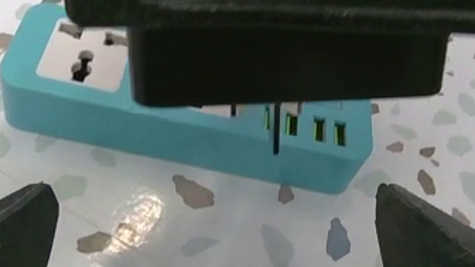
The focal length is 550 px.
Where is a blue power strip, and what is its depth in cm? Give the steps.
Pixel: (325, 143)
Edge pixels: (4, 56), (361, 166)
Apparent size = √((361 − 4)² + (166 − 56)²) = 374 px
True size ≈ 15.5 cm
Distance = focal length × true size ÷ apparent size = 550 × 15.5 ÷ 374 = 22.8 cm
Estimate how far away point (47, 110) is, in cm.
22.4
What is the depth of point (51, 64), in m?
0.23
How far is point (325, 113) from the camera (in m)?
0.24
